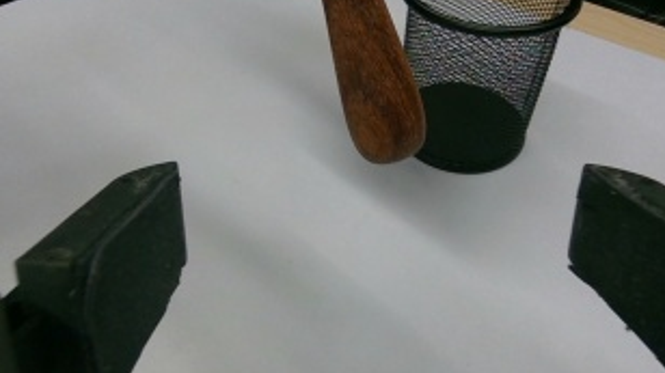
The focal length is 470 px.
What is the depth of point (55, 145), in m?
0.304
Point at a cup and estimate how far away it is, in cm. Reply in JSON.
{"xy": [491, 1], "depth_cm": 28.0}
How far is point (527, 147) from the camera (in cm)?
29.4
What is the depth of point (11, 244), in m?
0.250
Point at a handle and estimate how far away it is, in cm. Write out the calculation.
Position in the image: (378, 93)
Endpoints: (330, 34), (389, 20)
Size in the image = √((389 − 330)² + (34 − 20)²) = 61 px
Real size ≈ 2.1 cm
Depth = focal length × real size / size in the image = 470 × 2.1 / 61 = 16.2 cm
